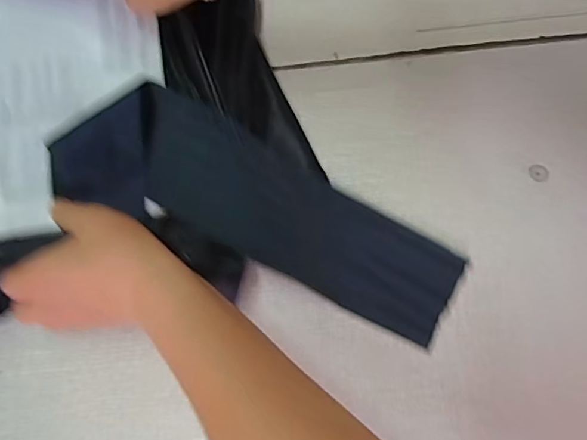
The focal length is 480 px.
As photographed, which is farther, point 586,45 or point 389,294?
point 586,45

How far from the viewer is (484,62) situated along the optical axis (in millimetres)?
381

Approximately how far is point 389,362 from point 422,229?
3.84 inches

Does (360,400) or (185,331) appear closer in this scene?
(185,331)

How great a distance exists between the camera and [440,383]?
1.075ft

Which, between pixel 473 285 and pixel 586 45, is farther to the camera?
pixel 586 45

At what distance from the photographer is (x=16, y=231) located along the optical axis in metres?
0.317

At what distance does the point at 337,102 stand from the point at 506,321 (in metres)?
0.205

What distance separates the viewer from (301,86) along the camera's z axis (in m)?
0.380

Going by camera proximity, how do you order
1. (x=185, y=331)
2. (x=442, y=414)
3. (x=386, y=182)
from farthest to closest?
1. (x=386, y=182)
2. (x=442, y=414)
3. (x=185, y=331)

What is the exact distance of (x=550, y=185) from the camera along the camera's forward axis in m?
0.356

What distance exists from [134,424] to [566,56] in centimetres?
42.8

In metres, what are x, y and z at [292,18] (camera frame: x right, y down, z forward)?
(-0.001, -0.164, 0.386)

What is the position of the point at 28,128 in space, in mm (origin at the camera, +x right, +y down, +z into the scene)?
(-193, -67, 348)

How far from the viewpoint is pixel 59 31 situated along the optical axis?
0.372 metres

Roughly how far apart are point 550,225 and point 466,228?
0.200ft

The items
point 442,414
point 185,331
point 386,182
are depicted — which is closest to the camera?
point 185,331

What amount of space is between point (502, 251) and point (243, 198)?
0.190m

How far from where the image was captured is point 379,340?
1.096ft

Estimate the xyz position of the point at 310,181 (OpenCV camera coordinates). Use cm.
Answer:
(1.3, -2.8, 35.3)

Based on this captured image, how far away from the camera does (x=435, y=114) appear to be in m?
0.375

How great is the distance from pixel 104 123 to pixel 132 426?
214 millimetres

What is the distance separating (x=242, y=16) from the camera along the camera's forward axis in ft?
1.233
